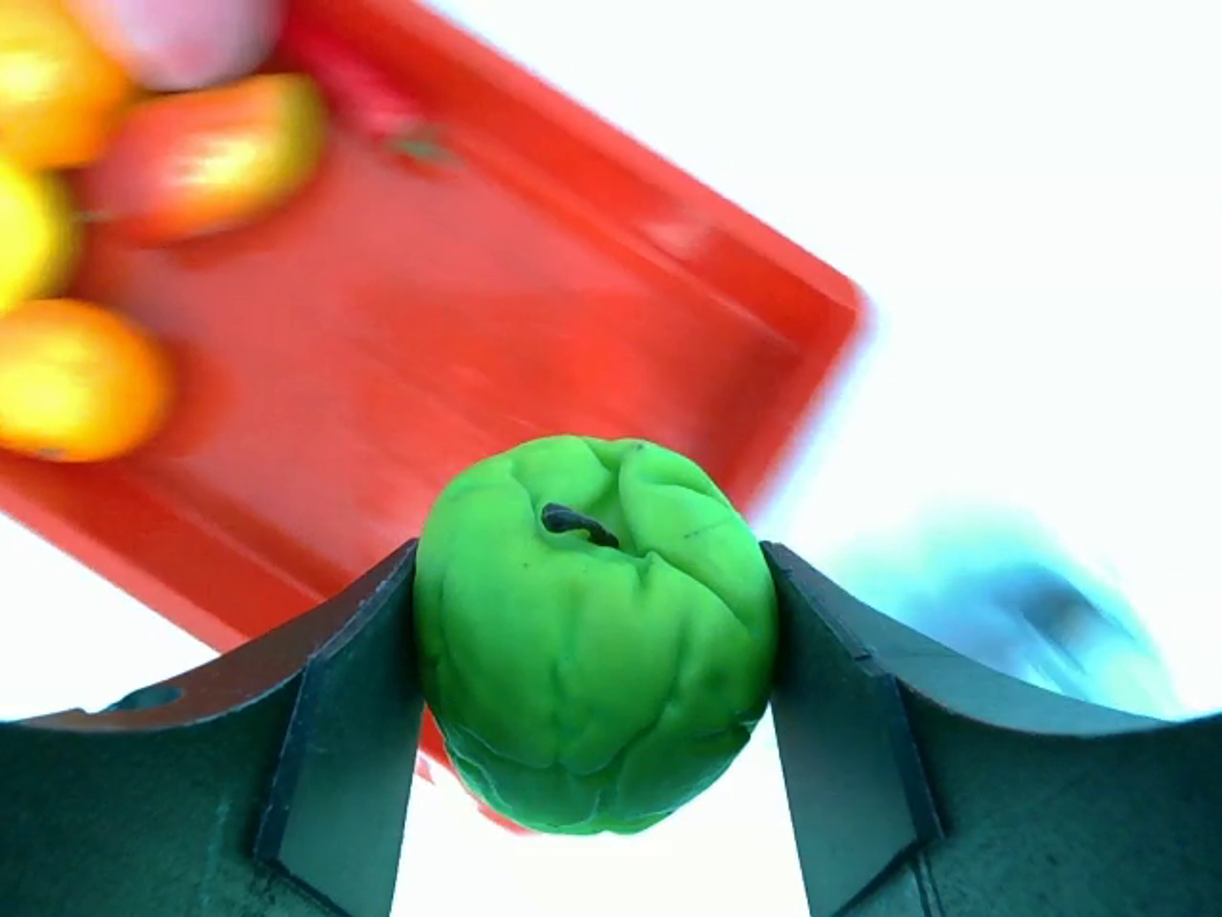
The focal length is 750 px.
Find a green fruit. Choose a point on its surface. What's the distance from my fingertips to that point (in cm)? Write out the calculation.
Where the fingertips would meet: at (604, 562), depth ≈ 14.9 cm
Green fruit: at (592, 640), depth ≈ 10.7 cm
Ahead = object depth − fingertip depth = 10.7 − 14.9 = -4.2 cm
Right of the fingertips ≈ -0.1 cm
Down from the fingertips ≈ 0.6 cm
Total distance = √(ahead² + right² + down²) = √((-4.2)² + (-0.1)² + 0.6²) = 4.2 cm
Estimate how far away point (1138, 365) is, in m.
0.42
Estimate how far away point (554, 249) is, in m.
0.40
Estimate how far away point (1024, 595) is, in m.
0.41
